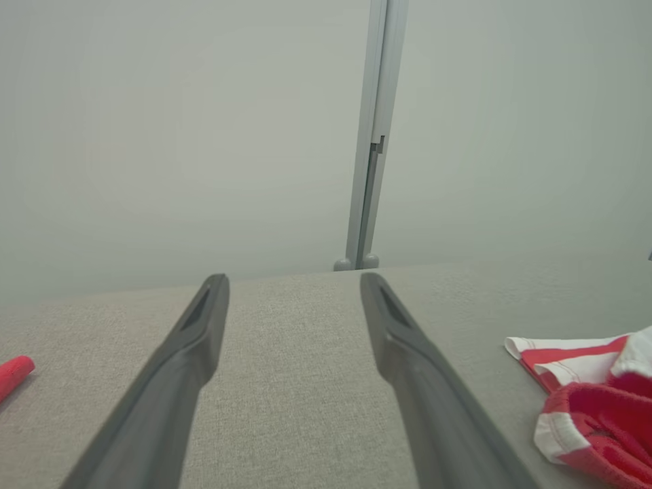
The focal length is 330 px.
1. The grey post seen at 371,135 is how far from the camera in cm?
67.9 cm
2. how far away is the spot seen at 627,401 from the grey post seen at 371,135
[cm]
57.9 cm
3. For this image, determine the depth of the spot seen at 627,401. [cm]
19.7 cm
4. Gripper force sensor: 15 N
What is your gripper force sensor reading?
15 N
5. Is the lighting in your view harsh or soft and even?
Soft and even
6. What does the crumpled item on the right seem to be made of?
Fabric
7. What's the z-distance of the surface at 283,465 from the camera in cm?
18.8 cm
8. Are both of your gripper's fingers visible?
Yes, both fingers can be seen.
